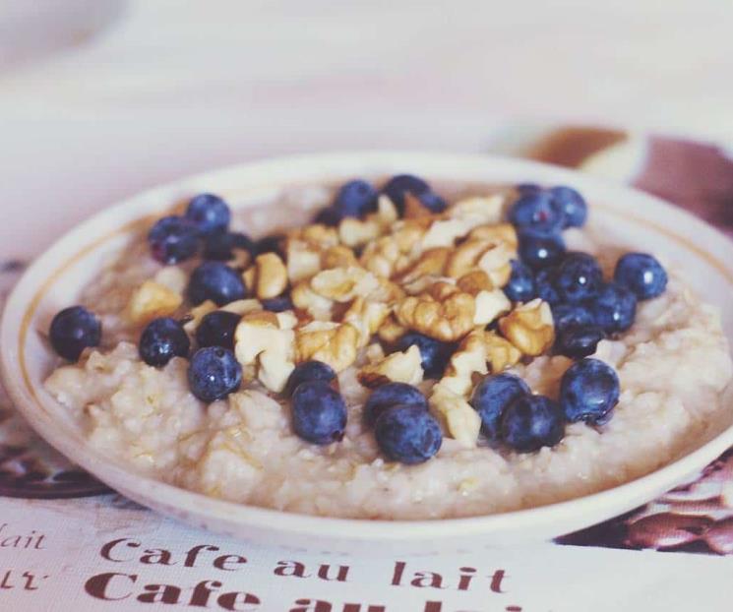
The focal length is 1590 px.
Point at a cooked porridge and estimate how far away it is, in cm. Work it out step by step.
Position in the image: (390, 352)
Endpoints: (55, 347), (729, 357)
Span in the image = √((729 - 55)² + (357 - 347)²) = 674 px
True span ≈ 16.2 cm
Distance = focal length · true span / span in the image = 1590 · 16.2 / 674 = 38.2 cm
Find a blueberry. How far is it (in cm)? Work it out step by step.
Position in the image: (588, 391)
Endpoints: (574, 422), (601, 361)
Span in the image = √((601 - 574)² + (422 - 361)²) = 67 px
True span ≈ 1.5 cm
Distance = focal length · true span / span in the image = 1590 · 1.5 / 67 = 35.6 cm
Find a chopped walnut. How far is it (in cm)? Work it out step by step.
Position in the image: (394, 369)
Endpoints: (358, 378), (421, 362)
Span in the image = √((421 - 358)² + (378 - 362)²) = 65 px
True span ≈ 1.5 cm
Distance = focal length · true span / span in the image = 1590 · 1.5 / 65 = 36.7 cm
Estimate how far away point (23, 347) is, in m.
0.40
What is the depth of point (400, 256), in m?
0.42
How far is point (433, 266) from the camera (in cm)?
41.6
